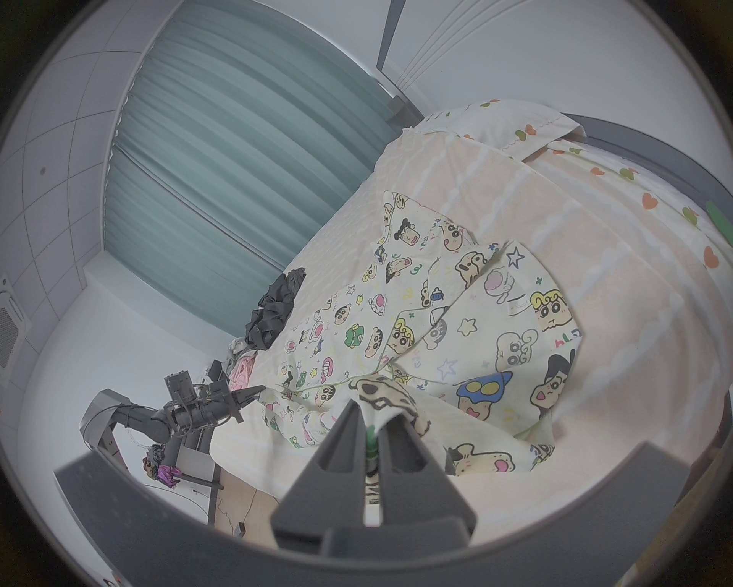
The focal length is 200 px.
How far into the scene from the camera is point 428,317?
250 mm

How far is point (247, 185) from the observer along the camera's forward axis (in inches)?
52.77

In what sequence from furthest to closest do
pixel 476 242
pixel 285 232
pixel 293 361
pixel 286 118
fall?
pixel 285 232 > pixel 286 118 > pixel 293 361 > pixel 476 242

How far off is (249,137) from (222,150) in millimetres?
266

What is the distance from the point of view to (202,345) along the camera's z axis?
211.6 centimetres

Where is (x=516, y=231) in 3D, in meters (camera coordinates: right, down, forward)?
(0.184, -0.077, 0.200)

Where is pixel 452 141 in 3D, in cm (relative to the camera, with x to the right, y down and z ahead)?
(15.0, -26.2, 27.1)

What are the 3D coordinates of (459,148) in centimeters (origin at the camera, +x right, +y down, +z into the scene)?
(15.6, -24.3, 26.3)

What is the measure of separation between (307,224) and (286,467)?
1649 mm

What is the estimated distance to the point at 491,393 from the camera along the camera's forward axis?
138 millimetres

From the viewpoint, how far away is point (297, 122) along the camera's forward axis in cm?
108.5

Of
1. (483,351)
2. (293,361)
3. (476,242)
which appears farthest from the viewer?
(293,361)

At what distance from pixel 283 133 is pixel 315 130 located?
0.783 ft

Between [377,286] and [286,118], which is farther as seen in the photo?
[286,118]

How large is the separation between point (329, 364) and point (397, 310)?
173mm

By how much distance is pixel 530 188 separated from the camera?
0.185 meters

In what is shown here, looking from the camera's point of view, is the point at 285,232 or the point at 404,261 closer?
the point at 404,261

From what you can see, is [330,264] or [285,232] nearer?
[330,264]

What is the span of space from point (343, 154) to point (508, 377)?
161.5 cm

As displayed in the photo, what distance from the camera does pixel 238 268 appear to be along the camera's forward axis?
71.88 inches

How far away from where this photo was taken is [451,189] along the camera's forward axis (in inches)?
11.20

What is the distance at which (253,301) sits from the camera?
2.104 meters

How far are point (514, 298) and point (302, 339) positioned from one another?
518mm
